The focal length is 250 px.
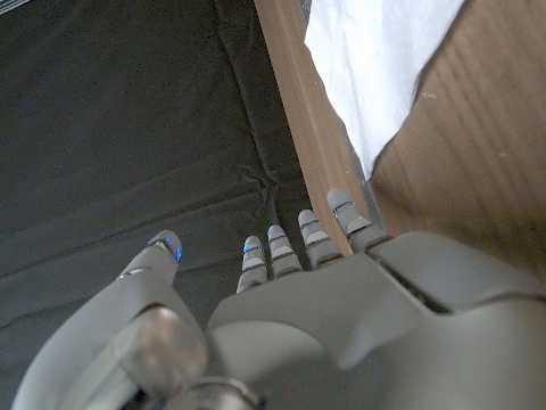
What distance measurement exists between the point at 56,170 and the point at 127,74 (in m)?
0.258

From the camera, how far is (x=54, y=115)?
55.7 cm

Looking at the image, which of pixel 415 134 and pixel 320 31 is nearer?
pixel 415 134

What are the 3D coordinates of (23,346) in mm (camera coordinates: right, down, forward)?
(-472, 246, 428)

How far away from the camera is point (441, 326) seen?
56mm

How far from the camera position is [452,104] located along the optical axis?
110 mm

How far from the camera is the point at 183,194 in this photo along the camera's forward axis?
0.490 metres

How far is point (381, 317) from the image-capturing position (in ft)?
0.202

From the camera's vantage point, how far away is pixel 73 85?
575 millimetres

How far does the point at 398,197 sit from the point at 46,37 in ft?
2.977

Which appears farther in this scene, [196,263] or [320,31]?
[196,263]

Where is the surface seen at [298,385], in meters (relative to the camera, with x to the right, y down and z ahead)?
(0.005, 0.035, 0.054)

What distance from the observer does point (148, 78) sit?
565mm

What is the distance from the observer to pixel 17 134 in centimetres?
55.2

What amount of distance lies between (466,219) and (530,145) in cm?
3.9

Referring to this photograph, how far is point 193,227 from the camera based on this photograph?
1.548 feet

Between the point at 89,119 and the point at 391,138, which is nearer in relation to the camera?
the point at 391,138

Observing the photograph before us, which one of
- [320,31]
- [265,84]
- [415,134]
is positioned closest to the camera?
[415,134]

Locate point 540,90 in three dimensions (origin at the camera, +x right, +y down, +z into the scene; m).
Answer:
(0.074, -0.029, 0.079)

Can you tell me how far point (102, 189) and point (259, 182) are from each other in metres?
0.333

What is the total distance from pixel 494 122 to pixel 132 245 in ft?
1.715

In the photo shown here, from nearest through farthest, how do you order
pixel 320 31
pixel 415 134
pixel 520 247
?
pixel 520 247 < pixel 415 134 < pixel 320 31

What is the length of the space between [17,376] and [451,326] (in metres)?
0.674
